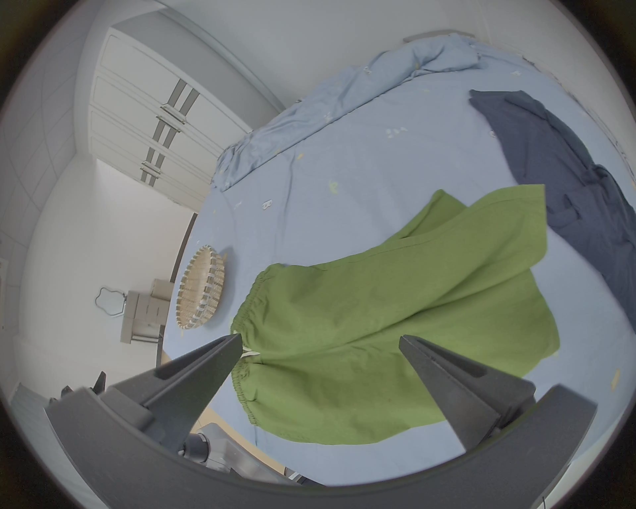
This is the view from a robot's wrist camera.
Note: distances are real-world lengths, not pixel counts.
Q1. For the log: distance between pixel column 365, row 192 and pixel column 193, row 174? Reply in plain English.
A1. It comes to 72.2in.

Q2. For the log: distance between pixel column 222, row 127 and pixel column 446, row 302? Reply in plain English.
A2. It comes to 59.7in.

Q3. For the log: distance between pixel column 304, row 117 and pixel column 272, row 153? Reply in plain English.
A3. It comes to 7.6in.

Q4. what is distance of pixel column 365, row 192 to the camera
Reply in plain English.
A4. The depth is 12.2in.

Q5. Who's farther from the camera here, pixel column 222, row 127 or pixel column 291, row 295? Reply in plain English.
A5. The more distant is pixel column 222, row 127.

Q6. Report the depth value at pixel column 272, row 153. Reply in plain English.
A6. Looks like 25.0in.

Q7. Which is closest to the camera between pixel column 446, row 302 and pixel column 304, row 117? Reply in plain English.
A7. Pixel column 446, row 302, I think.

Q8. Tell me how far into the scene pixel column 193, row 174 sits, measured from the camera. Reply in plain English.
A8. Somewhere near 54.4in.

